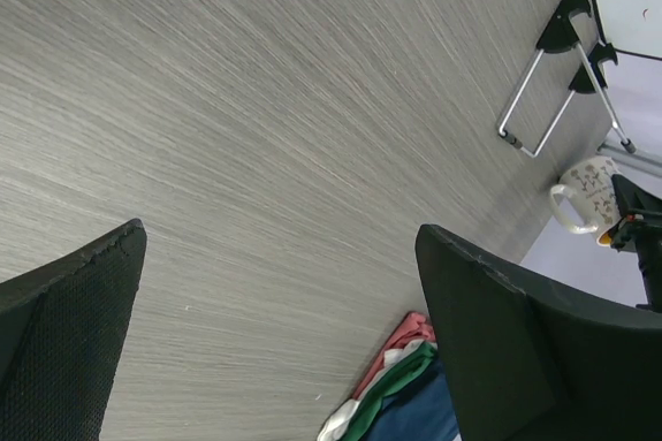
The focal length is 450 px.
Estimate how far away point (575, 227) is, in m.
0.70
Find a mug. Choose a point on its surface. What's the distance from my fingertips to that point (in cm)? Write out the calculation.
Where the fingertips would meet: pixel (284, 227), depth ≈ 14.9 cm
Mug: pixel (586, 185), depth ≈ 69.3 cm
Forward = object depth − fingertip depth = 69.3 − 14.9 = 54.4 cm
Right of the fingertips ≈ 45.5 cm
Down from the fingertips ≈ 0.4 cm
Distance = √(forward² + right² + down²) = √(54.4² + 45.5² + 0.4²) = 70.9 cm
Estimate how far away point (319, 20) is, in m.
0.33
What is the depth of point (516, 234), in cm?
74.0
